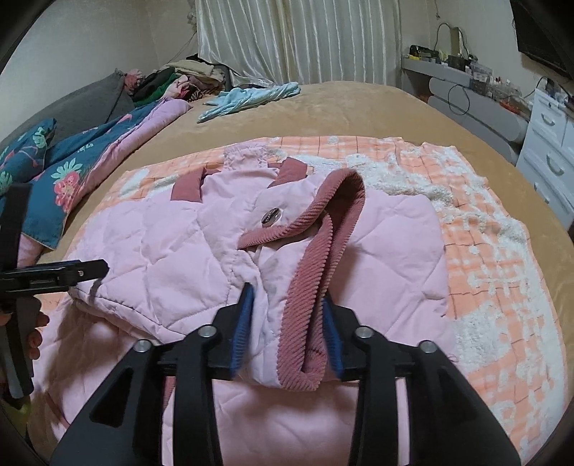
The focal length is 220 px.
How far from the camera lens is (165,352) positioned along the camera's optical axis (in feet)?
0.214

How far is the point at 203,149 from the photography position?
1.872 ft

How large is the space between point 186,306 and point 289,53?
2.604 metres

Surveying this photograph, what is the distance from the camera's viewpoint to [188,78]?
4.866 ft

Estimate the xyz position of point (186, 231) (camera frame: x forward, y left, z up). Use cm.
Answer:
(19.9, 9.6, 0.4)

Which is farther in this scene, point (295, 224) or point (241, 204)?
point (241, 204)

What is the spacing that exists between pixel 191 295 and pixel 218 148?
0.496m

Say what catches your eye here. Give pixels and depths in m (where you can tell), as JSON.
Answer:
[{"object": "orange checked blanket", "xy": [502, 269]}, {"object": "blue floral quilt", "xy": [60, 168]}, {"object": "tan-covered bed", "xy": [341, 104], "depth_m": 0.734}, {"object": "light blue garment", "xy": [248, 98], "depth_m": 0.825}]

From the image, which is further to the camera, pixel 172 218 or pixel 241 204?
pixel 172 218

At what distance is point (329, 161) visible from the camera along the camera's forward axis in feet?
1.300

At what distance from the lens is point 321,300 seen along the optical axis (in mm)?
105

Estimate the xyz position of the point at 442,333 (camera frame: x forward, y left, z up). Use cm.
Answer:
(13.1, -12.8, -8.0)

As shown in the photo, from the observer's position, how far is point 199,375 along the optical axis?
53mm

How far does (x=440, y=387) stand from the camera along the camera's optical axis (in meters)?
0.043

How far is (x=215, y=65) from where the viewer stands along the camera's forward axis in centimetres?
176.5

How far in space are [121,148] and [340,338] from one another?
101.1cm

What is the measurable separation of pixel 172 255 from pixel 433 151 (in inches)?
21.33

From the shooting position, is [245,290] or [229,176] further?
[229,176]
